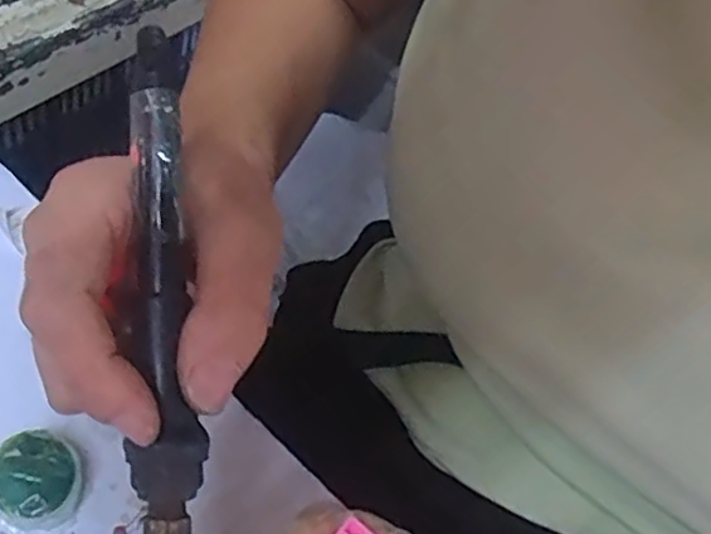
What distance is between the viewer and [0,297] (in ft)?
1.044

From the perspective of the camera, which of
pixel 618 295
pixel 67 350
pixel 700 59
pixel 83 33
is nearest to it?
pixel 67 350

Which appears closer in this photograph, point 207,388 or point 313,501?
point 207,388

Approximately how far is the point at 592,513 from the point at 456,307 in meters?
0.127

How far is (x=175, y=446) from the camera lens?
7.76 inches

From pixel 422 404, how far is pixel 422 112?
0.150 meters

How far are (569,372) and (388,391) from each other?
14.0cm

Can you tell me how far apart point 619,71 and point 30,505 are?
9.16 inches

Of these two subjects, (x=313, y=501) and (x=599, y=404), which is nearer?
(x=599, y=404)

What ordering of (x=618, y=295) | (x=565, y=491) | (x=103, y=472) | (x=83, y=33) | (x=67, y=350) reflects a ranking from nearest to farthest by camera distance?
(x=67, y=350) → (x=618, y=295) → (x=103, y=472) → (x=565, y=491) → (x=83, y=33)

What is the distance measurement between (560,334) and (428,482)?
237mm

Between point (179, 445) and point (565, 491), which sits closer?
point (179, 445)

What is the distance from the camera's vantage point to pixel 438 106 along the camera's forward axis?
290 millimetres

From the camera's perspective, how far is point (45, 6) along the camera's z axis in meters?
0.421

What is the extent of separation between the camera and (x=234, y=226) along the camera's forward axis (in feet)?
0.728

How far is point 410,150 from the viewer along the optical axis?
0.307 m

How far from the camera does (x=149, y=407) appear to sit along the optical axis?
0.187 metres

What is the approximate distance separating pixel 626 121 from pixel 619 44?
2.1 centimetres

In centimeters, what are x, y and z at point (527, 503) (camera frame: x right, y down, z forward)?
(6.9, 10.1, 36.7)

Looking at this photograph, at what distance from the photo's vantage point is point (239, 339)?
0.202 meters

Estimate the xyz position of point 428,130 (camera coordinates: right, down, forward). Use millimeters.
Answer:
(25, -51, 294)

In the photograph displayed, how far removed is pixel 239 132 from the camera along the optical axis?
0.913ft

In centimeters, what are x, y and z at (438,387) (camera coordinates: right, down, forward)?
(3.5, 5.5, 38.2)
